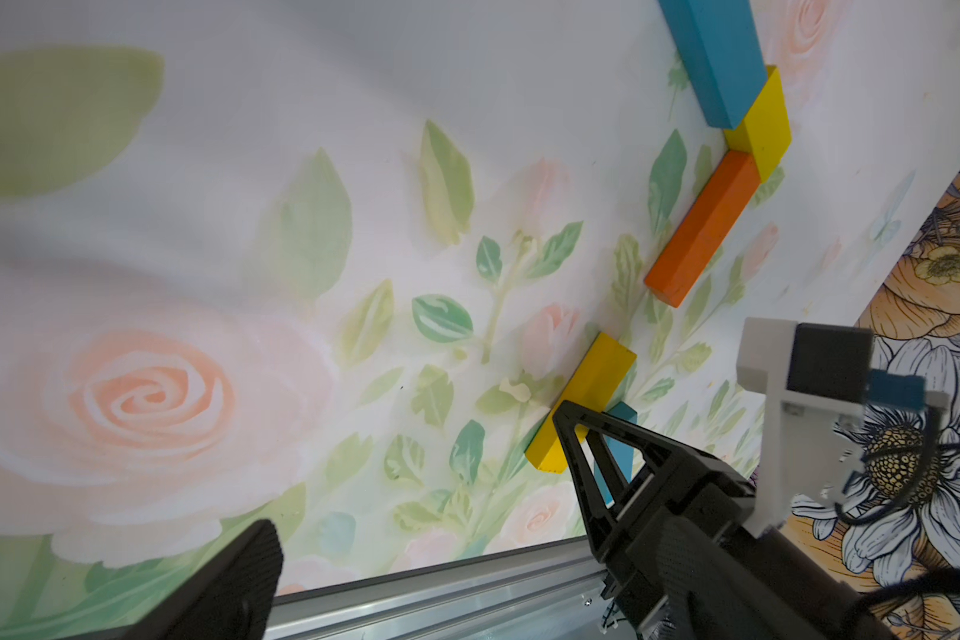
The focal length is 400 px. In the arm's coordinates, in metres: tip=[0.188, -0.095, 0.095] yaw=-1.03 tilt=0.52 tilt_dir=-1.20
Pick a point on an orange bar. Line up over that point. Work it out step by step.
Orange bar: at (733, 183)
Where the gripper would land: (368, 346)
Offset right in the picture ≈ 0.221 m
Offset up in the picture ≈ 0.033 m
Picture right, in the arm's axes = (cos(yaw), sin(yaw)) = (cos(-1.03), sin(-1.03)) = (0.515, -0.857)
Picture up, in the arm's axes = (-sin(yaw), cos(yaw)) = (0.857, 0.515)
Move = offset right × picture right + offset up × picture up = 0.221 × (0.515, -0.857) + 0.033 × (0.857, 0.515) = (0.142, -0.172) m
Goal = tip + move = (0.188, -0.095) + (0.142, -0.172) = (0.330, -0.267) m
Distance to move = √(0.142² + (-0.172)²) = 0.223 m
Lined up before the move (within 0.02 m)? 0.223 ≥ 0.02, so no
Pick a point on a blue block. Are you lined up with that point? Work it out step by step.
Blue block: at (706, 7)
Where the gripper would land: (368, 346)
Offset right in the picture ≈ 0.160 m
Offset up in the picture ≈ 0.108 m
Picture right, in the arm's axes = (cos(yaw), sin(yaw)) = (cos(-1.03), sin(-1.03)) = (0.515, -0.857)
Picture up, in the arm's axes = (-sin(yaw), cos(yaw)) = (0.857, 0.515)
Move = offset right × picture right + offset up × picture up = 0.160 × (0.515, -0.857) + 0.108 × (0.857, 0.515) = (0.175, -0.081) m
Goal = tip + move = (0.188, -0.095) + (0.175, -0.081) = (0.363, -0.176) m
Distance to move = √(0.175² + (-0.081)²) = 0.193 m
Lined up (within 0.02 m)? 0.193 ≥ 0.02, so no
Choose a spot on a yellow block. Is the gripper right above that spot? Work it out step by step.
Yellow block: at (607, 362)
Where the gripper would land: (368, 346)
Offset right in the picture ≈ 0.136 m
Offset up in the picture ≈ -0.055 m
Picture right, in the arm's axes = (cos(yaw), sin(yaw)) = (cos(-1.03), sin(-1.03)) = (0.515, -0.857)
Picture up, in the arm's axes = (-sin(yaw), cos(yaw)) = (0.857, 0.515)
Move = offset right × picture right + offset up × picture up = 0.136 × (0.515, -0.857) + (-0.055) × (0.857, 0.515) = (0.023, -0.145) m
Goal = tip + move = (0.188, -0.095) + (0.023, -0.145) = (0.211, -0.240) m
Distance to move = √(0.023² + (-0.145)²) = 0.147 m
Lined up (within 0.02 m)? 0.147 ≥ 0.02, so no
